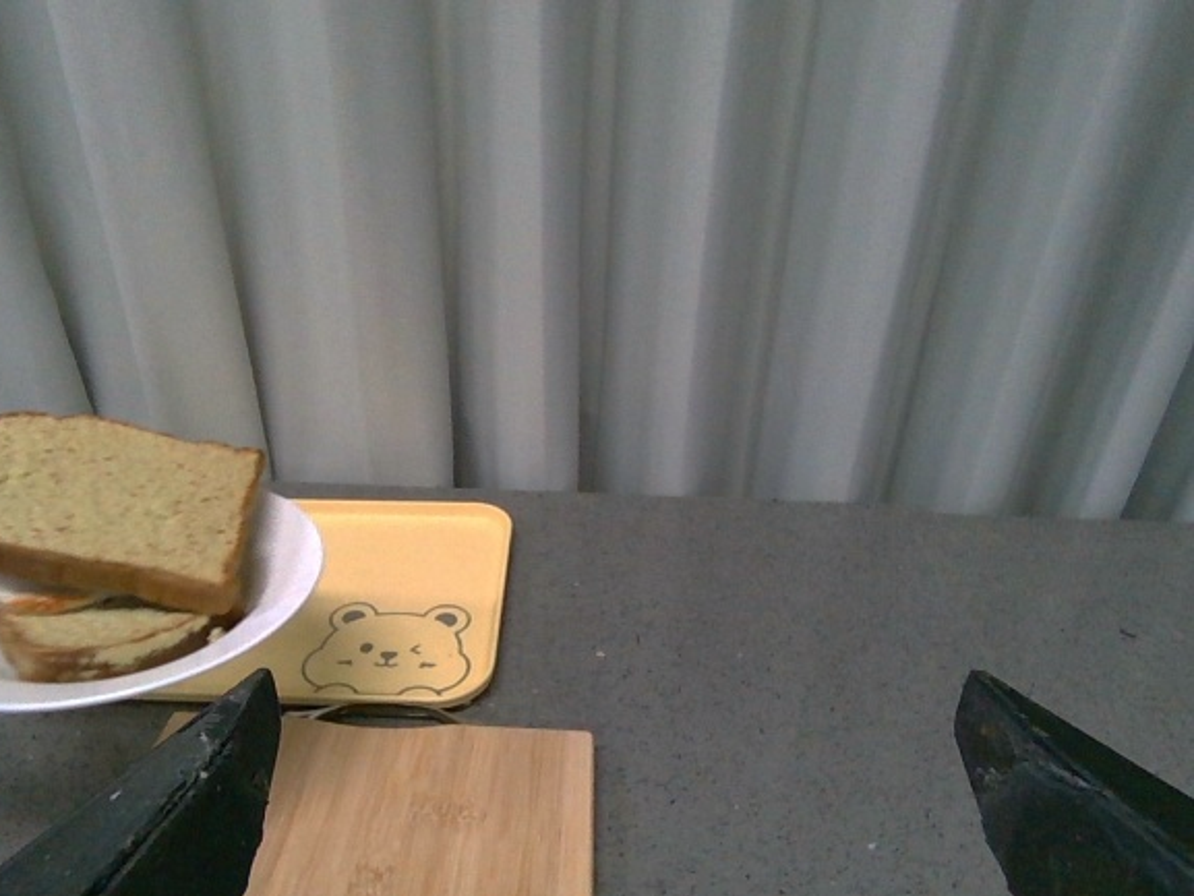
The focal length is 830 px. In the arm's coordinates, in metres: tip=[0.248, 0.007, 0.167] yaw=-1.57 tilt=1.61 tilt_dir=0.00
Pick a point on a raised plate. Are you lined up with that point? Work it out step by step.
Raised plate: at (274, 590)
Going straight down, the gripper lands: below the picture
Gap right in the picture: about -0.142 m
Gap up in the picture: about 0.263 m
Picture right, in the arm's axes = (cos(yaw), sin(yaw)) = (cos(-1.57), sin(-1.57)) = (0.001, -1.000)
Picture up, in the arm's axes = (-sin(yaw), cos(yaw)) = (1.000, 0.001)
Move = gap right * picture right + gap up * picture up = -0.142 * (0.001, -1.000) + 0.263 * (1.000, 0.001) = (0.263, 0.142) m
Target = tip + move = (0.248, 0.007) + (0.263, 0.142) = (0.511, 0.149) m
Distance to move = sqrt(0.263^2 + 0.142^2) = 0.299 m
Lined up (within 0.02 m)? 0.299 >= 0.02, so no
